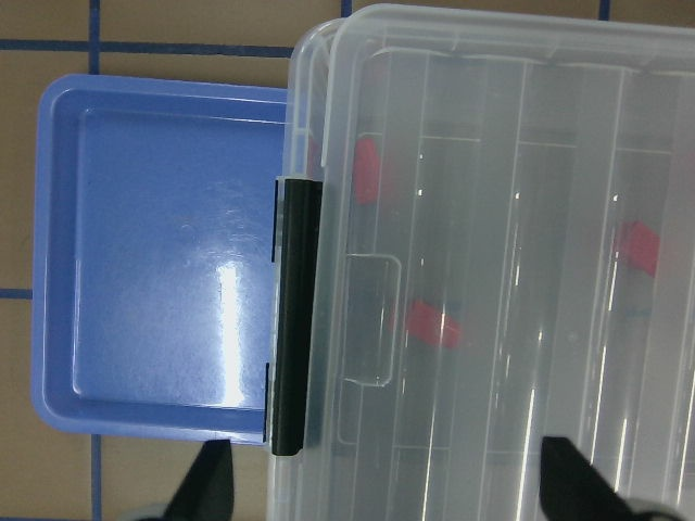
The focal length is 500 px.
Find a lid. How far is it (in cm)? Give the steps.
Position in the image: (158, 170)
Edge pixels: (142, 436), (163, 80)
Size in the image = sqrt((163 - 142)^2 + (436 - 80)^2) = 357 px
Real size: about 33.3 cm
Distance from the camera = focal length * real size / size in the image = 500 * 33.3 / 357 = 46.6 cm
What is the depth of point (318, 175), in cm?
32.3
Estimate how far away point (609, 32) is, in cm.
28.3
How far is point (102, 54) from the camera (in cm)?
48.0
